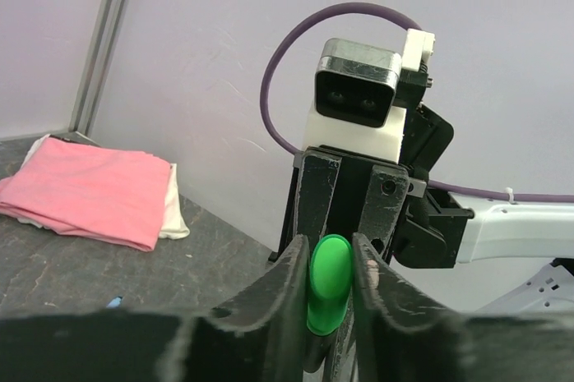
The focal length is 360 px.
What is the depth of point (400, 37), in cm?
61.1
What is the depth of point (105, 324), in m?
0.03
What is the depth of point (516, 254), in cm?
34.1
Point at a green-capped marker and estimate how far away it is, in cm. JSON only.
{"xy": [330, 260], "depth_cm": 12.3}
